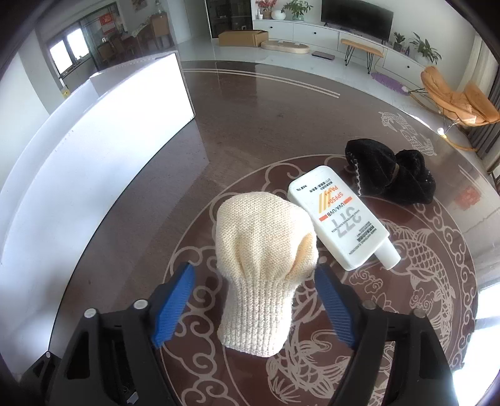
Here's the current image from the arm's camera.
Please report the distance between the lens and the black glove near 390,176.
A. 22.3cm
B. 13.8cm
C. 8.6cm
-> B. 13.8cm
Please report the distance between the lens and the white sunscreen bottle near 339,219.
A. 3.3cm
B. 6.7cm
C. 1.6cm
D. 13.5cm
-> D. 13.5cm
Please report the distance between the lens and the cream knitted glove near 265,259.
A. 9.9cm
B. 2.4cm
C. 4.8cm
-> A. 9.9cm
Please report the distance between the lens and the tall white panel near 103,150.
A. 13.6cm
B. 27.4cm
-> A. 13.6cm
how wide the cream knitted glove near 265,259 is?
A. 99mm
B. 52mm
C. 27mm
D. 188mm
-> B. 52mm
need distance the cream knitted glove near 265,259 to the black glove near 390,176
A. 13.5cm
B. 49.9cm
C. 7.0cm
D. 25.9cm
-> A. 13.5cm
